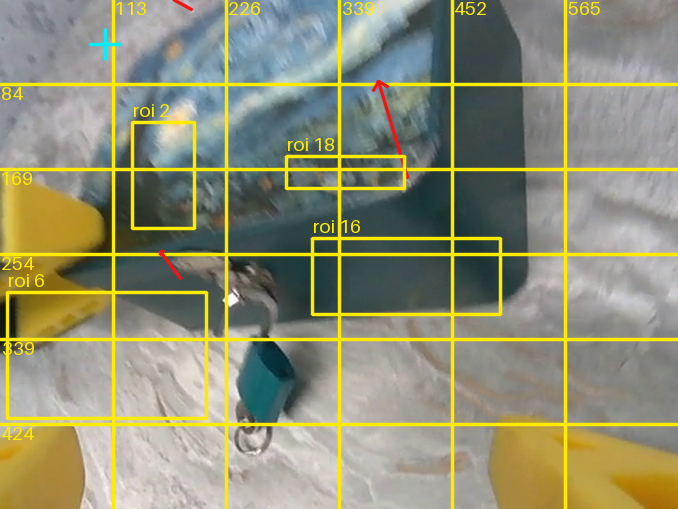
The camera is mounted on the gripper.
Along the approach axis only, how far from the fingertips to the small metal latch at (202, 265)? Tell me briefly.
Approximately 0.087 meters.

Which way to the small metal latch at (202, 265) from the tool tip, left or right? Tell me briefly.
Going by the photo, left.

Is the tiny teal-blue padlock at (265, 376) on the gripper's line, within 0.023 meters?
no

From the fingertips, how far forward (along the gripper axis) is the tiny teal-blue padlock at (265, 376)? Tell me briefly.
0.083 meters more.

